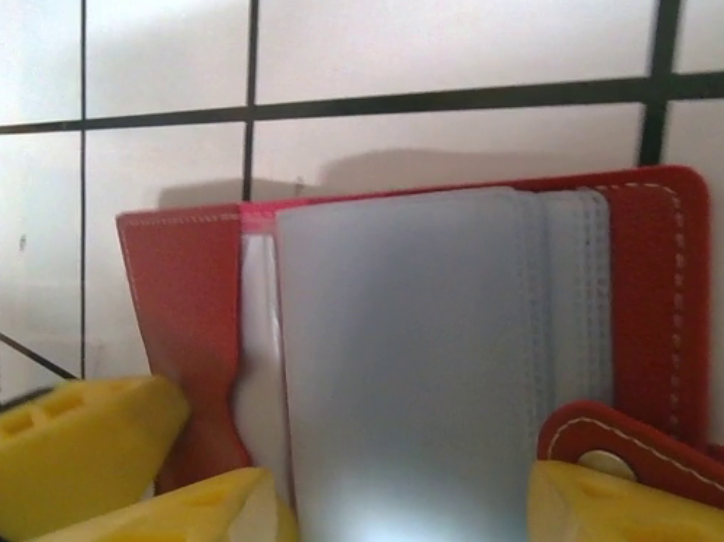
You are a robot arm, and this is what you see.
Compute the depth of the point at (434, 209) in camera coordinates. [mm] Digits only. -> 102
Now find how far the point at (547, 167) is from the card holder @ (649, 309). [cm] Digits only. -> 2.9
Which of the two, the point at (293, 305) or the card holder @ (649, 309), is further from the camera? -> point at (293, 305)
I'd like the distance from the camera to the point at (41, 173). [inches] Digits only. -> 9.7
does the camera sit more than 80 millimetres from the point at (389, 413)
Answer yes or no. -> Yes.
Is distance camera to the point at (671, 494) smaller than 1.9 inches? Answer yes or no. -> No.
